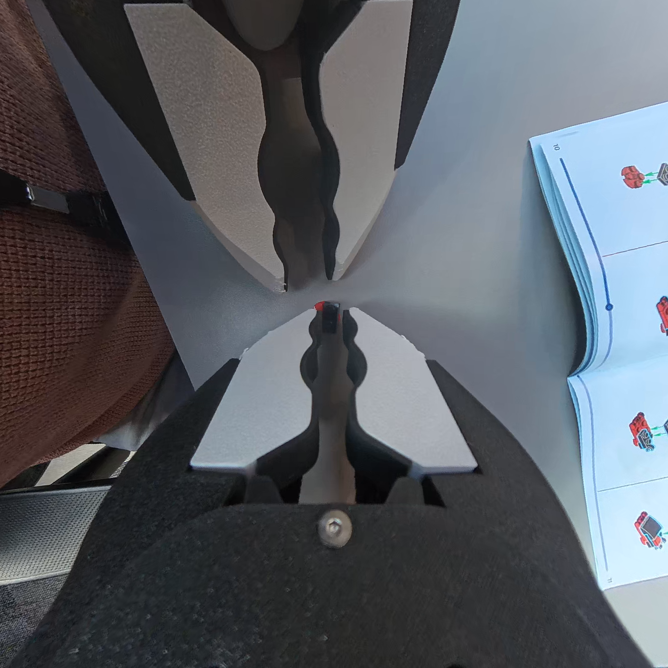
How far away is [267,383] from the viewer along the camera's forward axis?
8.4cm

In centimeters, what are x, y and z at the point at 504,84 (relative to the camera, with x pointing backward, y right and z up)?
(-13.9, 8.4, 12.3)

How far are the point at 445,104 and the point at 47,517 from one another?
0.470m

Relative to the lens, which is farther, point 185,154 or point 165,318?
point 165,318

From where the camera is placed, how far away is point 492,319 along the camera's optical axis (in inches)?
5.99

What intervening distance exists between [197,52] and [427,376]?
103 mm

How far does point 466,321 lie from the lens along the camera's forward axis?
152mm

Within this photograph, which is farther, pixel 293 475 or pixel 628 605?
pixel 628 605

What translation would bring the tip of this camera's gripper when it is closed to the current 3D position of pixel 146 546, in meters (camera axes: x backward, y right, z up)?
(0.093, -0.033, -0.048)

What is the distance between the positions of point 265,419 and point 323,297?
8.9 cm

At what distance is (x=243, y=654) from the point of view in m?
0.037

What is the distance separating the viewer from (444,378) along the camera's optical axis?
8.8 centimetres

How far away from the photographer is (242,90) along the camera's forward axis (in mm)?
73

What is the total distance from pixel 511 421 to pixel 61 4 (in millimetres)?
219

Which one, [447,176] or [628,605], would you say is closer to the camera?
[447,176]

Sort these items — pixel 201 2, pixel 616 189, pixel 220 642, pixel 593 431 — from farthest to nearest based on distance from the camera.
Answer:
pixel 593 431 → pixel 616 189 → pixel 201 2 → pixel 220 642

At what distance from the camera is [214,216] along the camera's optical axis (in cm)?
9.3

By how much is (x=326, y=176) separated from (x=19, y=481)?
22.36 inches

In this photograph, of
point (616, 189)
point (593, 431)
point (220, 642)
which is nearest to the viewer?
point (220, 642)

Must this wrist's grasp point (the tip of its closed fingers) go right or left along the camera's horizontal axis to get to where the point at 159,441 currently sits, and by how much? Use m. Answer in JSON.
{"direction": "left", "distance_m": 0.041}

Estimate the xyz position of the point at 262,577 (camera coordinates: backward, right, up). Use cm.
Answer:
(-4.3, -1.1, -3.8)

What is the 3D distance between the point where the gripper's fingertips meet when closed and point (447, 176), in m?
0.092

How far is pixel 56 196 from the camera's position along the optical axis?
0.125 m

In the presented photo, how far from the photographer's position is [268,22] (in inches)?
3.59

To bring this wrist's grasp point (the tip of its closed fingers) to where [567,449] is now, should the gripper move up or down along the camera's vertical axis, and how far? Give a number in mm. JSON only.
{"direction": "down", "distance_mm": 76}

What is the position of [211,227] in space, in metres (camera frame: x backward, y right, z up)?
(-0.098, -0.043, 0.037)

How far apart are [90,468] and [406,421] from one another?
0.487 meters
